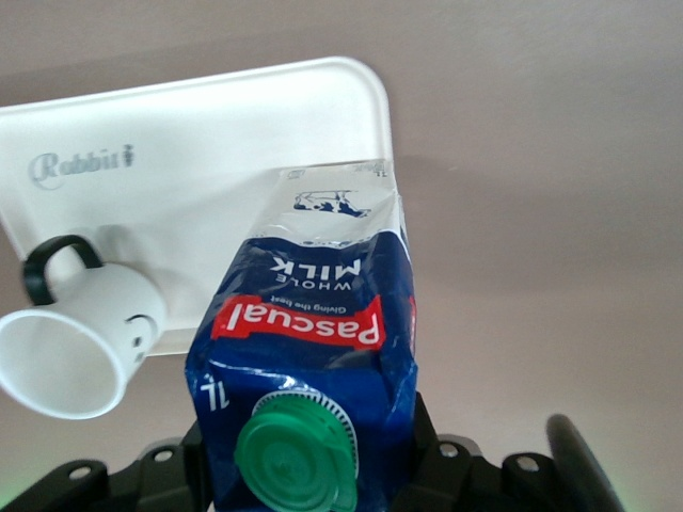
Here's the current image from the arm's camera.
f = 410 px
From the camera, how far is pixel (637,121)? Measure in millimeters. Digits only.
285
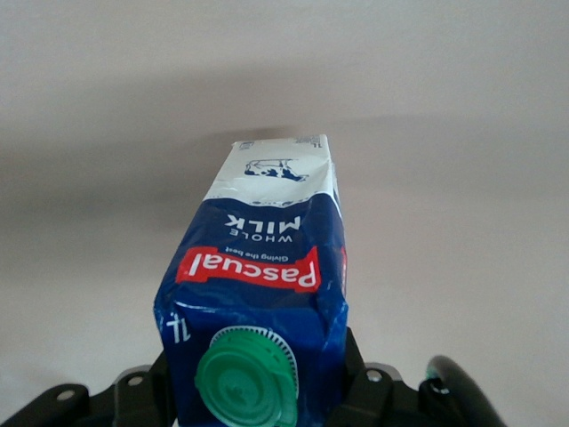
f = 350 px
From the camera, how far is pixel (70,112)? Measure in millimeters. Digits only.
378
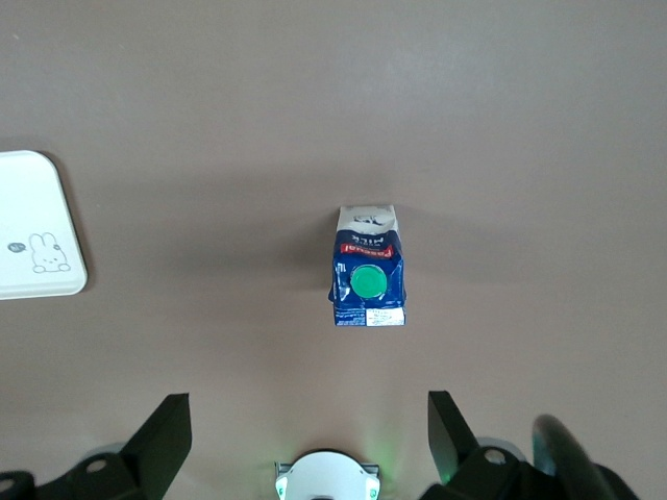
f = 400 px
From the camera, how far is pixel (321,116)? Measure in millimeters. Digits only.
536
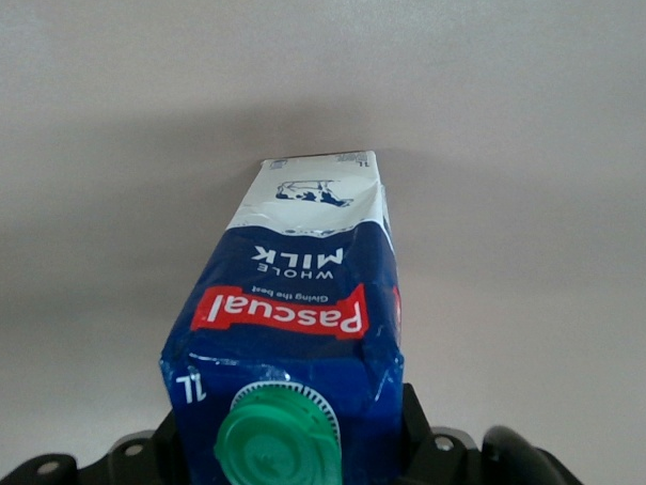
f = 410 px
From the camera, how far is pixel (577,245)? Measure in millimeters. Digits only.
305
